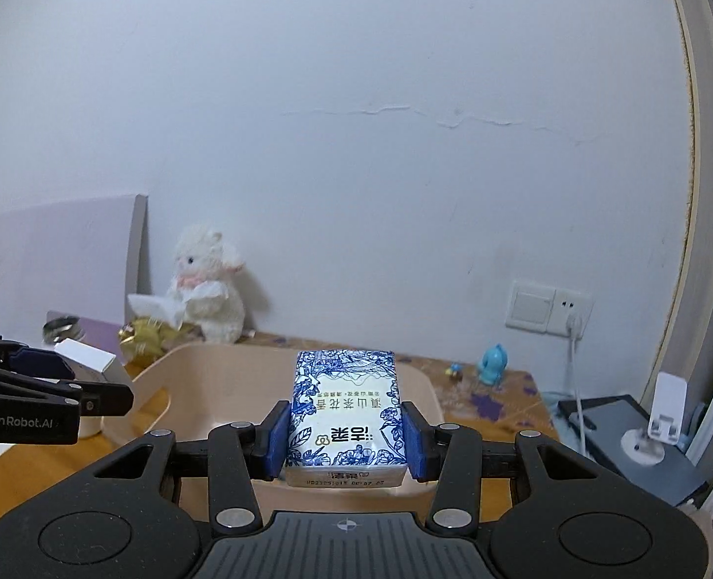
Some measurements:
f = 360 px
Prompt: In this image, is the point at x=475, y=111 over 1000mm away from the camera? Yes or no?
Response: No

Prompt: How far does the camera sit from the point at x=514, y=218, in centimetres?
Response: The point at x=514, y=218 sits about 60.9cm away.

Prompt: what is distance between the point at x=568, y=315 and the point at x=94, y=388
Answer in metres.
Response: Somewhere around 0.721m.

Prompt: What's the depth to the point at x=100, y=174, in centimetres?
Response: I'd estimate 72.5cm.

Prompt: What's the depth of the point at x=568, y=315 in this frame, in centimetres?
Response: Estimated at 62.5cm.

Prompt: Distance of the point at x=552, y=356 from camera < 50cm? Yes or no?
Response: No

